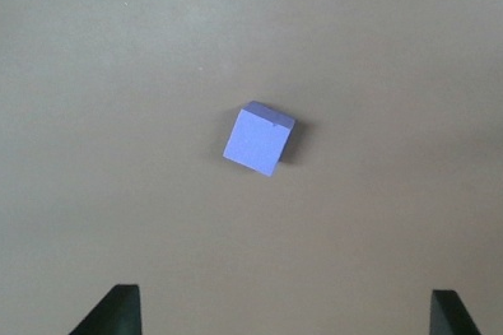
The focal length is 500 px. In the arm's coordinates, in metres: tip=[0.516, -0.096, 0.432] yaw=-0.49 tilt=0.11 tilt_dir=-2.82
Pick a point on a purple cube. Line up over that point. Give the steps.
Purple cube: pixel (260, 133)
Where the gripper would land: (337, 118)
Gap right in the image ≈ -0.083 m
Gap up in the image ≈ -0.007 m
Image right, in the arm's axes = (cos(yaw), sin(yaw)) = (cos(-0.49), sin(-0.49)) = (0.882, -0.471)
Image up, in the arm's axes = (-sin(yaw), cos(yaw)) = (0.471, 0.882)
Move = gap right · image right + gap up · image up = -0.083 · (0.882, -0.471) + (-0.007) · (0.471, 0.882) = (-0.077, 0.033) m
Target = tip + move = (0.516, -0.096) + (-0.077, 0.033) = (0.439, -0.063) m
Length of the move = √((-0.077)² + 0.033²) = 0.084 m
Lined up before moving (within 0.02 m)? 0.084 ≥ 0.02, so no
